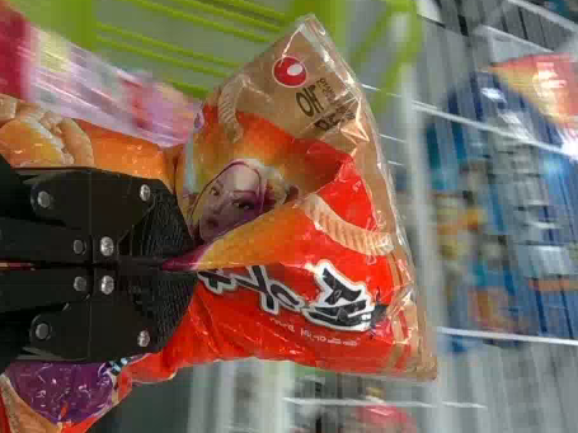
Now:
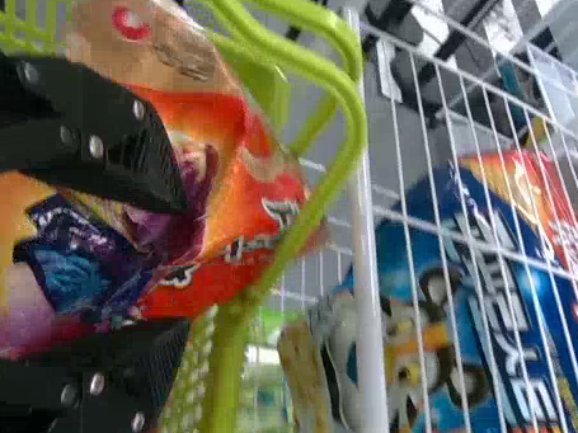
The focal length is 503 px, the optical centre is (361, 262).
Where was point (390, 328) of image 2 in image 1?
[436, 215]
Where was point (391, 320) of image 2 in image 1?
[437, 209]
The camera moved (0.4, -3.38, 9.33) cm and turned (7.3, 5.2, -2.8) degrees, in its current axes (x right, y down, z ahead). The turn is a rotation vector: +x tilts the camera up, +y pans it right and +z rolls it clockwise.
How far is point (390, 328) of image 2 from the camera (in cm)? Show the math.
In image 1: (436, 215)
Lens distortion: small
Corrected for the turn = (436, 215) rotated by (-7.3, -5.2, 2.8) degrees = (390, 282)
Disparity in y = 282 - 328 = -46 px
Pixels from centre = 282 - 262 = 20 px
Depth = (focal length × move down - pixels from centre × move ahead) / disparity = (503 × (-3.38) - 20 × 9.33) / (-46) = (-1700.14 - 186.6) / (-46) = -1886.74 / (-46) = 41.0 cm
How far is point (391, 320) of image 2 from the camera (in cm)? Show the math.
In image 1: (437, 209)
Lens distortion: small
Corrected for the turn = (437, 209) rotated by (-7.3, -5.2, 2.8) degrees = (391, 276)
Disparity in y = 276 - 320 = -44 px
Pixels from centre = 276 - 262 = 14 px
Depth = (focal length × move down - pixels from centre × move ahead) / disparity = (503 × (-3.38) - 14 × 9.33) / (-44) = (-1700.14 - 130.62) / (-44) = -1830.76 / (-44) = 41.6 cm
